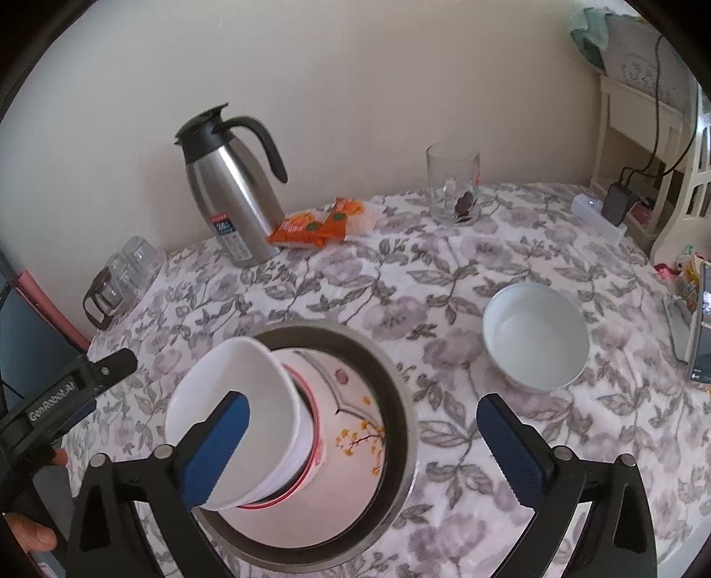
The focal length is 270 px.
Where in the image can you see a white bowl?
(265, 415)

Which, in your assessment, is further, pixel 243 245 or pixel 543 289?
pixel 243 245

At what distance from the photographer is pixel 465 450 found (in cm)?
21.3

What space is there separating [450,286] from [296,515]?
0.968 ft

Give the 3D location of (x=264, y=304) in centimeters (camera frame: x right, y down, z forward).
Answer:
(-13.9, -1.3, 37.9)

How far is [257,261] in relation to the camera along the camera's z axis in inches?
17.16

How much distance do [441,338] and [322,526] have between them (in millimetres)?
219

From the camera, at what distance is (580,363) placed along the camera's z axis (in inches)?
7.31

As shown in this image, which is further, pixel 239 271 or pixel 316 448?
pixel 239 271

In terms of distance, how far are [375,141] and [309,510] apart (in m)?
0.543

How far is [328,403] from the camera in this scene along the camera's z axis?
0.235 m

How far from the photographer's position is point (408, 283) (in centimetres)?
34.3

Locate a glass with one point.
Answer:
[453, 182]

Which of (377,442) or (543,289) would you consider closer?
(377,442)

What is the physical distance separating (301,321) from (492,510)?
25.7 centimetres

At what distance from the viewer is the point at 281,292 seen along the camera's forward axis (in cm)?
37.9

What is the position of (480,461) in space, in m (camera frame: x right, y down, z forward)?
(0.108, 0.133, 0.204)

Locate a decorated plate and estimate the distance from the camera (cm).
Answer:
[355,427], 21.3 cm

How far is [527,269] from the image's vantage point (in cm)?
31.3

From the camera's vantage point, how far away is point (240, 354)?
16.8 centimetres
